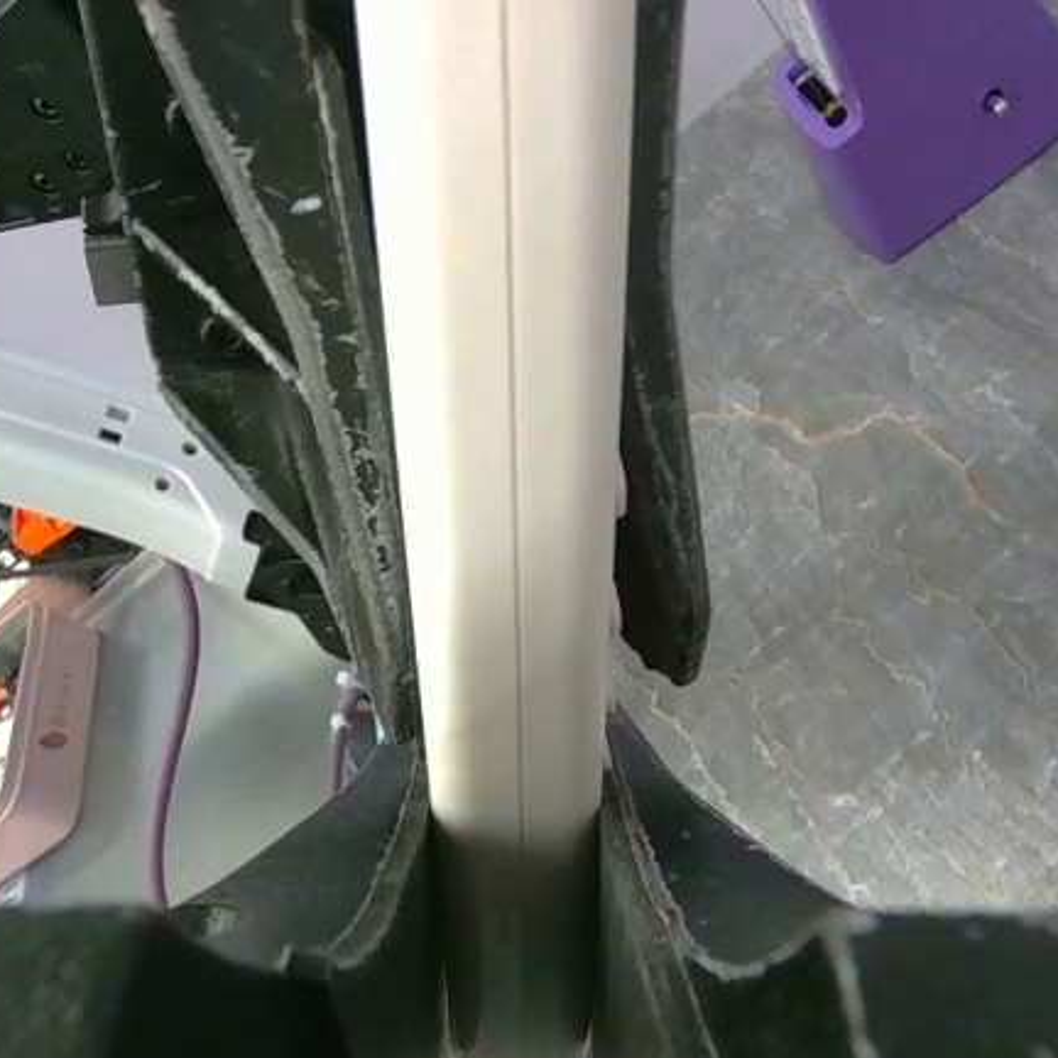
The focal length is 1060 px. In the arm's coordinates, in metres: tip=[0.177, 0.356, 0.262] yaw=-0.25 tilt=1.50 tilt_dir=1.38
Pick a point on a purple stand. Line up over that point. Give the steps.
Purple stand: pixel (963, 96)
Spot straight below the gripper: (518, 712)
Gap right in the picture ≈ 0.078 m
Gap up in the picture ≈ 0.337 m
Picture right, in the arm's axes = (cos(yaw), sin(yaw)) = (cos(-0.25), sin(-0.25)) = (0.969, -0.247)
Picture up, in the arm's axes = (-sin(yaw), cos(yaw)) = (0.247, 0.969)
Move = gap right * picture right + gap up * picture up = 0.078 * (0.969, -0.247) + 0.337 * (0.247, 0.969) = (0.159, 0.307) m
Target = tip + move = (0.177, 0.356) + (0.159, 0.307) = (0.336, 0.663) m
Distance to move = sqrt(0.159^2 + 0.307^2) = 0.346 m
Lined up to begin with (within 0.02 m)? 0.346 >= 0.02, so no
